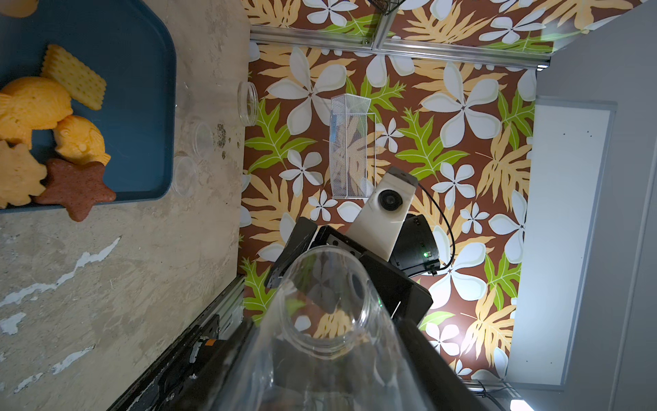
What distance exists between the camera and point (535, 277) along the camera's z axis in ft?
2.625

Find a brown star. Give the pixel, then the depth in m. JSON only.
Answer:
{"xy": [75, 185], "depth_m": 0.202}

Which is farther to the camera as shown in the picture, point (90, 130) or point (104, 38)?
point (104, 38)

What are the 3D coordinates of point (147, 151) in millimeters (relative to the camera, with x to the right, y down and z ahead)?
(-241, -64, 308)

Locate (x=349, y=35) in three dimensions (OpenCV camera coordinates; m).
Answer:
(0.070, -0.490, 0.717)

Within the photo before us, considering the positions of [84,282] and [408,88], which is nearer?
[84,282]

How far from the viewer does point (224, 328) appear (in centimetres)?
62.2

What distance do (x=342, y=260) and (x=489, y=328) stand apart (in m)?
0.939

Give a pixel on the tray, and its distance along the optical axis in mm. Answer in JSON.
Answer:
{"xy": [141, 106], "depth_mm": 292}

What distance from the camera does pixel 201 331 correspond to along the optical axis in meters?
0.494

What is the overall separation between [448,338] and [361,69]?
0.898 metres

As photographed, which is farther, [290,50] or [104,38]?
[290,50]

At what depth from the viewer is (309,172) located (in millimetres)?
762

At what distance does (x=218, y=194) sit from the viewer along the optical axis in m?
0.540

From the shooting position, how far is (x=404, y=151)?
757 mm

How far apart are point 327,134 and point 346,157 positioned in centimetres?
9.5

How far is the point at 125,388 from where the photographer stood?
30.6cm

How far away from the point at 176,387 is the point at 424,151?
82.7 centimetres

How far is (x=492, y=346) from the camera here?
0.794m
